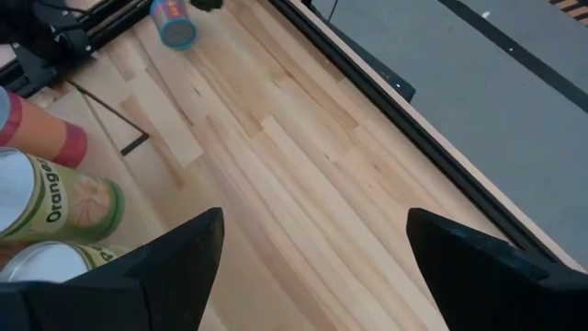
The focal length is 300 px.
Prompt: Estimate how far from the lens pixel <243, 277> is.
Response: 0.412 m

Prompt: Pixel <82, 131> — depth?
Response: 0.329 m

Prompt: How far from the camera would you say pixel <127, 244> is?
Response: 0.293 m

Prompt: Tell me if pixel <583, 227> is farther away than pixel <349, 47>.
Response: Yes

